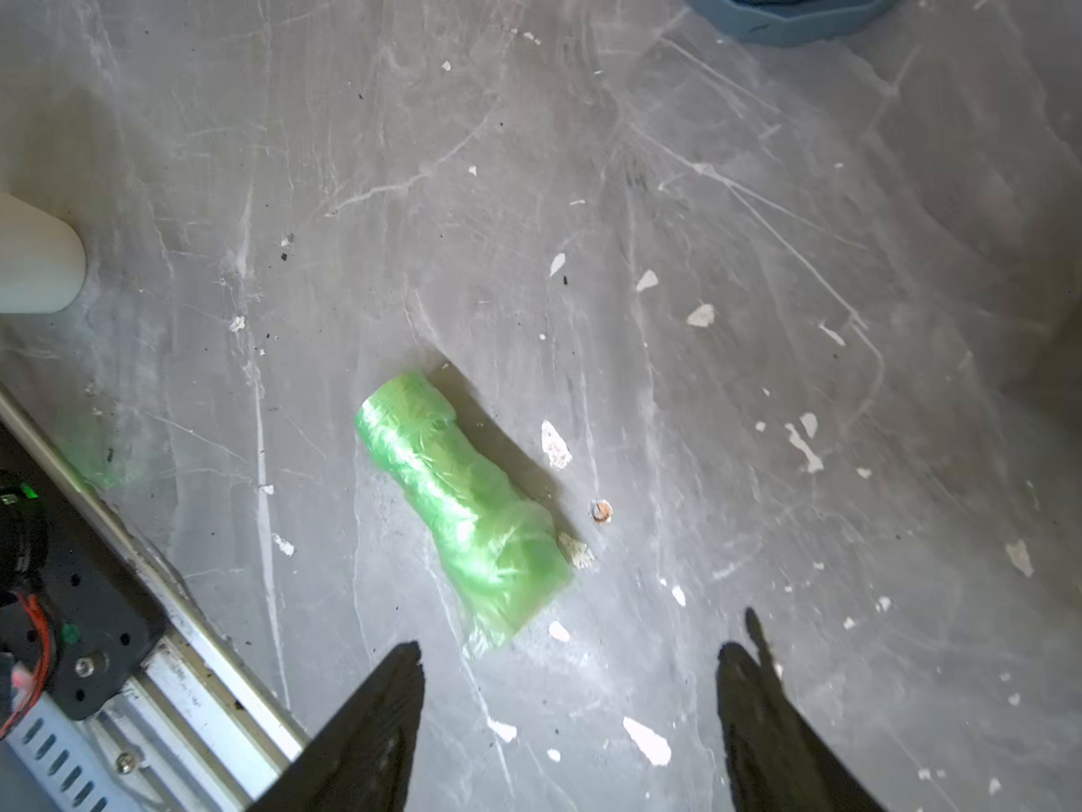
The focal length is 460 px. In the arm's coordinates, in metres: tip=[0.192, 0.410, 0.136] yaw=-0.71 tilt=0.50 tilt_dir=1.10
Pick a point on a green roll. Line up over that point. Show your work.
Green roll: pixel (491, 531)
Going straight down, the gripper lands at: (593, 527)
Offset right in the image ≈ -0.040 m
Offset up in the image ≈ 0.005 m
Image right, in the arm's axes = (cos(yaw), sin(yaw)) = (cos(-0.71), sin(-0.71)) = (0.758, -0.652)
Image up, in the arm's axes = (-sin(yaw), cos(yaw)) = (0.652, 0.758)
Move = offset right * image right + offset up * image up = -0.040 * (0.758, -0.652) + 0.005 * (0.652, 0.758) = (-0.027, 0.030) m
Goal = tip + move = (0.192, 0.410) + (-0.027, 0.030) = (0.165, 0.440) m
Length of the move = sqrt((-0.027)^2 + 0.030^2) = 0.040 m
Lined up already (within 0.02 m)? 0.040 >= 0.02, so no
